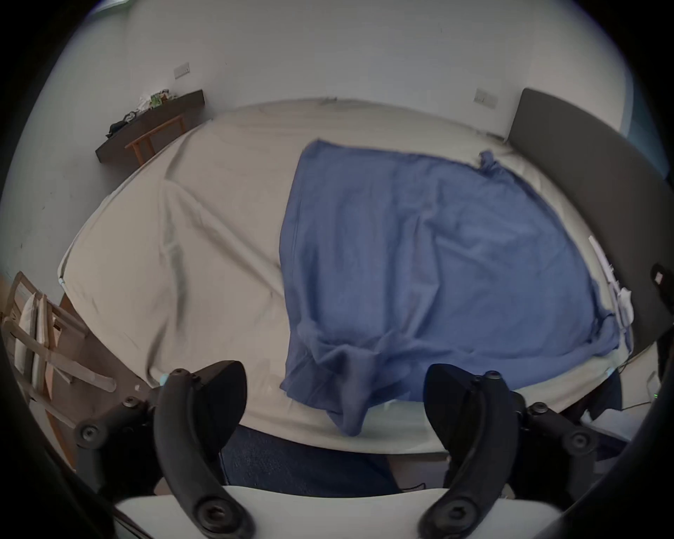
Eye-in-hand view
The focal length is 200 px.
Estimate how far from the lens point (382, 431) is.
Depth: 12.8 cm.
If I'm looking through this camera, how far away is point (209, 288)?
Roughly 19.2 cm.
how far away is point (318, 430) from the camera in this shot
Its depth is about 13.0 cm.
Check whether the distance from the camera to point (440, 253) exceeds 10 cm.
Yes
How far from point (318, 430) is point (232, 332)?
approx 11.7 cm
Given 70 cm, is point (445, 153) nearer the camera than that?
Yes
